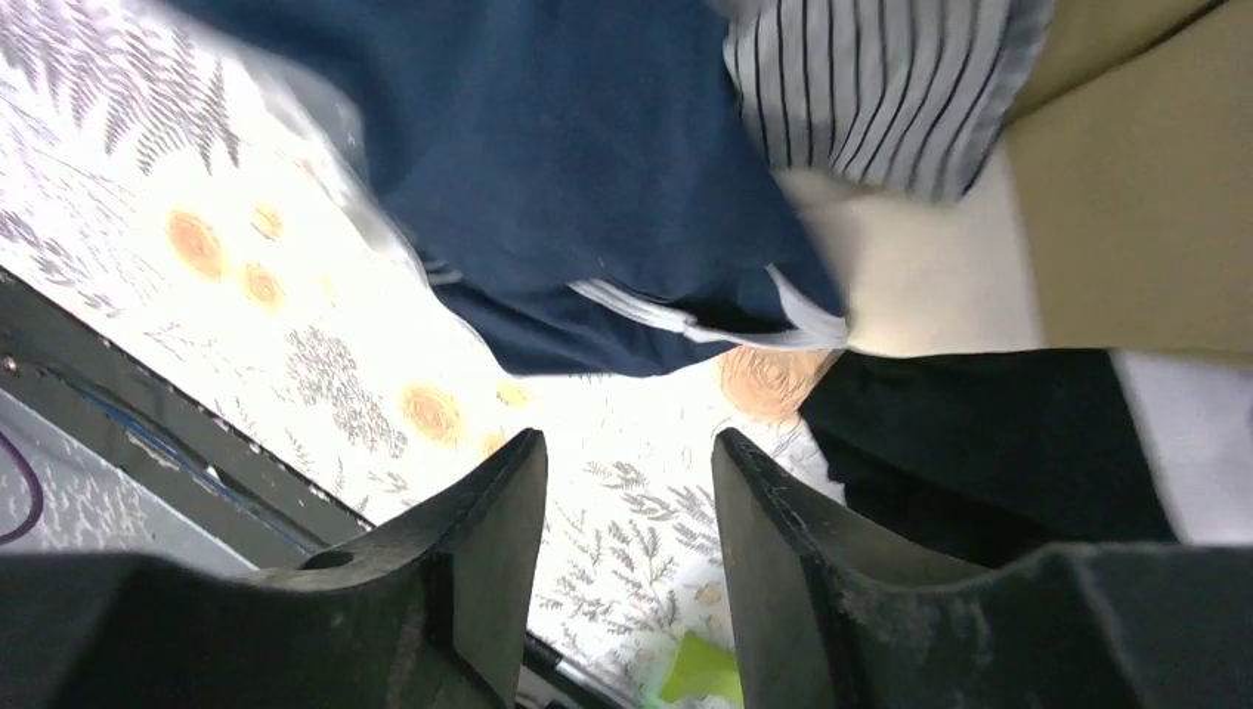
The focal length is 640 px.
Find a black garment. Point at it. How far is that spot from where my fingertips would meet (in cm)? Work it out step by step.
Where the fingertips would meet: at (629, 440), depth ~ 14.9 cm
Black garment: at (980, 443), depth ~ 17.2 cm
Forward = object depth - fingertip depth = 17.2 - 14.9 = 2.3 cm
Right of the fingertips ~ 9.5 cm
Down from the fingertips ~ 0.4 cm
Straight-line distance = sqrt(forward**2 + right**2 + down**2) = sqrt(2.3**2 + 9.5**2 + 0.4**2) = 9.8 cm
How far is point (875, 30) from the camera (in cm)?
13.9
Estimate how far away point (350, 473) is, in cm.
36.4
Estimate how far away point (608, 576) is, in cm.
32.7
